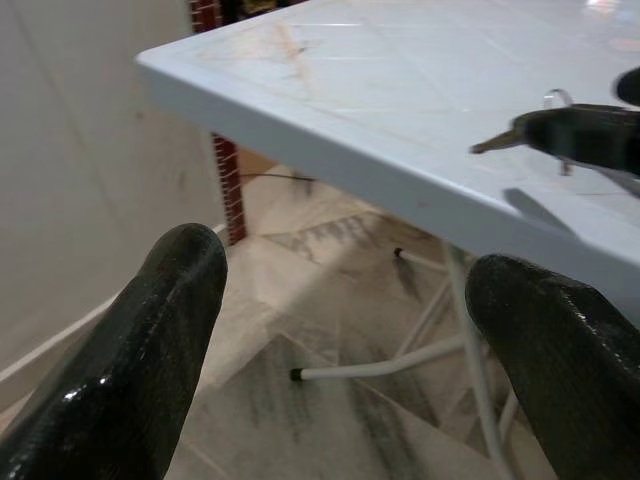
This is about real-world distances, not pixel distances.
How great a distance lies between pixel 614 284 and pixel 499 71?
25.4cm

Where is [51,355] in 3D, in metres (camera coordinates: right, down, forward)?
(-0.572, 0.253, 0.869)

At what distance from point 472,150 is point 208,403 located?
799 millimetres

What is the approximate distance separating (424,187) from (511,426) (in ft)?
2.68

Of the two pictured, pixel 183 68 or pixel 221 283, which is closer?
pixel 221 283

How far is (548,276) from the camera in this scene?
8.2 cm

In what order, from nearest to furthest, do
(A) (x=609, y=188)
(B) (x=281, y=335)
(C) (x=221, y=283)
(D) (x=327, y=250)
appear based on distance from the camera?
(C) (x=221, y=283), (A) (x=609, y=188), (B) (x=281, y=335), (D) (x=327, y=250)

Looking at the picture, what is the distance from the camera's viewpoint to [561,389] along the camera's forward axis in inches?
2.74

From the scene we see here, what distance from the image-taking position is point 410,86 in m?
0.35

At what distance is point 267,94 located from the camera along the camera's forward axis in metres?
0.33

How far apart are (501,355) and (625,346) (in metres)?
0.03

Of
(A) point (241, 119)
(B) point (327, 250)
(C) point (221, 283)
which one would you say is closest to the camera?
(C) point (221, 283)

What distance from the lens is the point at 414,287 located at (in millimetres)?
1074

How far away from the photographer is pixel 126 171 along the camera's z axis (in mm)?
846

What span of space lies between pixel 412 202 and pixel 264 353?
2.477 ft

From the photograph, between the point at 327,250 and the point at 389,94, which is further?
the point at 327,250

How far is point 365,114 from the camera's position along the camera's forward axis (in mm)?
309

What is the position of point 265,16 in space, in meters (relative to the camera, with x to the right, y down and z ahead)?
(-0.064, -0.263, 0.485)

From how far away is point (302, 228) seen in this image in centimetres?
123.0

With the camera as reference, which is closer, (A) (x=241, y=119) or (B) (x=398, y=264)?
(A) (x=241, y=119)

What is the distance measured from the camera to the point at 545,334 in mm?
74

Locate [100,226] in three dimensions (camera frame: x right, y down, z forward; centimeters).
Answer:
(-45.7, -2.2, 85.1)

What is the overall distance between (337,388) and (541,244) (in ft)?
2.44
